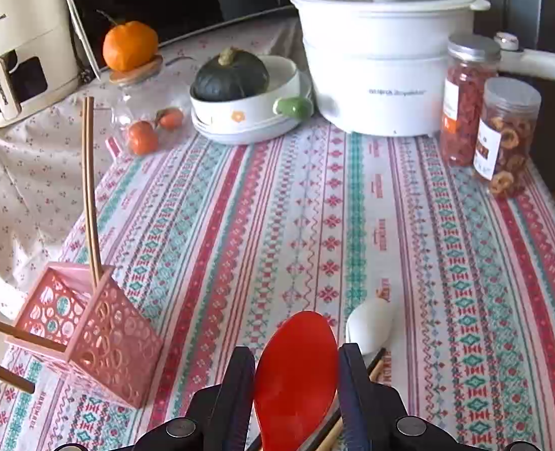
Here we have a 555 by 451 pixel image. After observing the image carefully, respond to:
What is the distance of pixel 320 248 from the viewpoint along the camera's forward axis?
0.35 metres

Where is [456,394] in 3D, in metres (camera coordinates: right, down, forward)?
(0.128, 0.120, 0.226)

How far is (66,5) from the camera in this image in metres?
0.55

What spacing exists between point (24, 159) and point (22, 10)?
0.30 m

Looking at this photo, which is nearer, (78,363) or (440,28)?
(78,363)

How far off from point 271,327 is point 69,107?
1.938 ft

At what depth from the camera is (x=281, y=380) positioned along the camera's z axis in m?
0.11

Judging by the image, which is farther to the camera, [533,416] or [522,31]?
[522,31]

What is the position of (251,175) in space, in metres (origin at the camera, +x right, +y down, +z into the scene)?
(-0.032, -0.062, 0.453)

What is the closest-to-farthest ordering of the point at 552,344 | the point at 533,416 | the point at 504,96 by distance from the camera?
the point at 533,416 < the point at 552,344 < the point at 504,96

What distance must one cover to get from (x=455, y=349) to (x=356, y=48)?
317mm

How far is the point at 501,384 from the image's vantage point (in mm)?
221

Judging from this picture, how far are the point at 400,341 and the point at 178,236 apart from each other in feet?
0.84

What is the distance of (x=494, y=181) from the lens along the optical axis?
0.34m

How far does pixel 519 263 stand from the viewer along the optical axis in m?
0.29

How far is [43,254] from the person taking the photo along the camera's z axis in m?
0.66

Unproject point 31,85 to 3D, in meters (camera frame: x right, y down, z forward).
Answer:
(-0.461, -0.271, 0.553)

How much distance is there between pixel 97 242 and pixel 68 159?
1.777 ft

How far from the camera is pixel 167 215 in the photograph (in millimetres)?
426

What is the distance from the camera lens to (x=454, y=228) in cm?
33.8

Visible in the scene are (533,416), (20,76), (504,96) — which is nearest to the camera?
(533,416)

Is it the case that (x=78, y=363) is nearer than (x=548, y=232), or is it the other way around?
(x=78, y=363)

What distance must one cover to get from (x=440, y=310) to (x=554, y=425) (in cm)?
13.6
